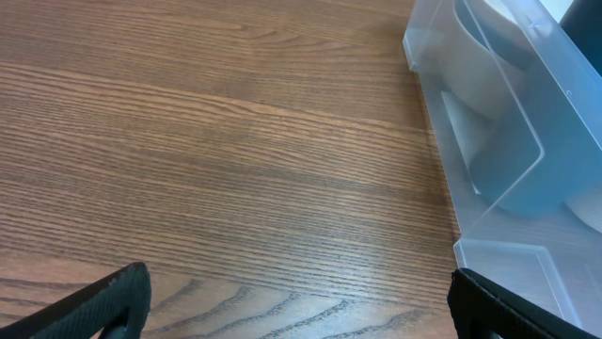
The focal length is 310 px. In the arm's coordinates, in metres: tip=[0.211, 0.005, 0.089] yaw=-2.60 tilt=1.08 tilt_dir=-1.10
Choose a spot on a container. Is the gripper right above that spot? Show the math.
Container: pixel (531, 76)
Where the gripper would land: (274, 328)
Gap right in the picture ≈ 0.120 m
Gap up in the picture ≈ 0.106 m
Picture right, in the arm's axes = (cos(yaw), sin(yaw)) = (cos(-2.60), sin(-2.60)) = (-0.857, -0.516)
Picture up, in the arm's axes = (-sin(yaw), cos(yaw)) = (0.516, -0.857)
Move = gap right * picture right + gap up * picture up = 0.120 * (-0.857, -0.516) + 0.106 * (0.516, -0.857) = (-0.048, -0.153) m
New position = tip + move = (0.211, 0.005) + (-0.048, -0.153) = (0.163, -0.148) m
Distance to move = sqrt((-0.048)^2 + (-0.153)^2) = 0.160 m
Lined up (within 0.02 m)? 0.160 >= 0.02, so no
